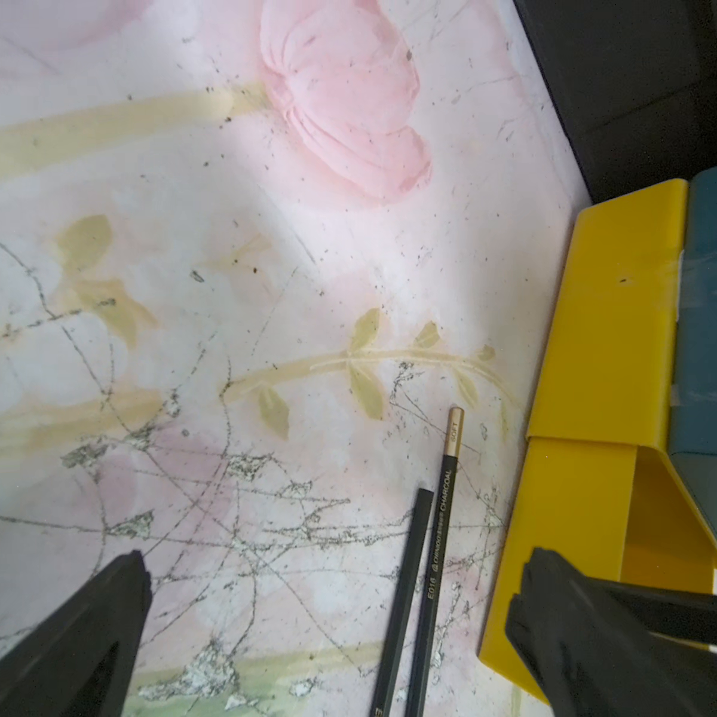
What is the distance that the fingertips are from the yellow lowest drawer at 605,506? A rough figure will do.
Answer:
7 inches
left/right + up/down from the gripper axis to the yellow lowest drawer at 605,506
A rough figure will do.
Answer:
right: 6 inches / down: 3 inches
